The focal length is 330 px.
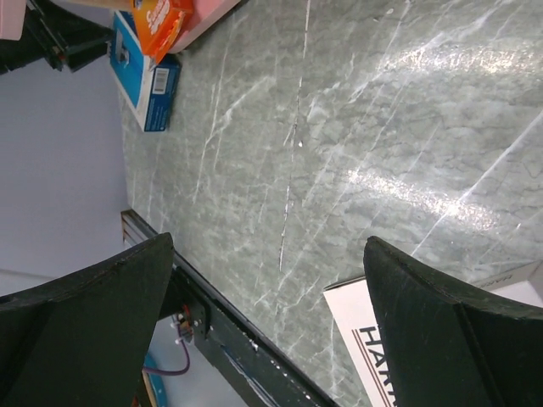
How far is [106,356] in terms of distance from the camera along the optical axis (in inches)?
3.69

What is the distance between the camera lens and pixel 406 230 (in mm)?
252

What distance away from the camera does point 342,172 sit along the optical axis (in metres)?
0.286

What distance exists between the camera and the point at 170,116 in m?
0.511

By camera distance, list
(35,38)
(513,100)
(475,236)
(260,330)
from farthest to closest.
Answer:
(35,38) → (260,330) → (475,236) → (513,100)

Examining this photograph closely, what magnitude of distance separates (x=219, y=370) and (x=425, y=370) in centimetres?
52.8

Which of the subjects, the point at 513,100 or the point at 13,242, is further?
the point at 13,242

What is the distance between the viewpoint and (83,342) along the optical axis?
0.083 meters

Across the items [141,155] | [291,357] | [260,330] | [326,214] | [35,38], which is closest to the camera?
[326,214]

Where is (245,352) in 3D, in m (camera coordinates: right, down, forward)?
(-0.046, 0.214, 0.472)

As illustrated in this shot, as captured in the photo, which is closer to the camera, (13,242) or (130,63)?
(130,63)

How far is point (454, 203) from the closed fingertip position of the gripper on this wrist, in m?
0.144

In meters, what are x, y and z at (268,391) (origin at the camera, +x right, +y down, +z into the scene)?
(-0.012, 0.256, 0.446)

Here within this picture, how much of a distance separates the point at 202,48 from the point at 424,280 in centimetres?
40.4

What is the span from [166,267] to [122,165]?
67.1cm

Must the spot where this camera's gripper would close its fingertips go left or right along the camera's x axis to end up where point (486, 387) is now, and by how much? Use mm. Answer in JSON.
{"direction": "right", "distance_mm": 46}

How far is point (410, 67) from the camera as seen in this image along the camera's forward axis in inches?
8.91

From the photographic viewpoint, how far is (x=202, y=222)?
1.631 ft

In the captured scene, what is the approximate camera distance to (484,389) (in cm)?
6.4

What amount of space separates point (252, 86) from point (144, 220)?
453mm

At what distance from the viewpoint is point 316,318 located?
0.347 m

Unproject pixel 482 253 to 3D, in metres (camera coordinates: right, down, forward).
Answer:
(0.133, 0.034, 0.214)

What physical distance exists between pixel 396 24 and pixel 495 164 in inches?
4.51

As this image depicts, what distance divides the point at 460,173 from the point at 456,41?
0.266 ft

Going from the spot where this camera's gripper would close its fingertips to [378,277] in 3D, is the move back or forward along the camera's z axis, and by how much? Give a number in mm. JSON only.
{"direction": "back", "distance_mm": 23}

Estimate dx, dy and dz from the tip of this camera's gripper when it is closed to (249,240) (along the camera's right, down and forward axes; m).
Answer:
(-0.030, 0.030, 0.265)
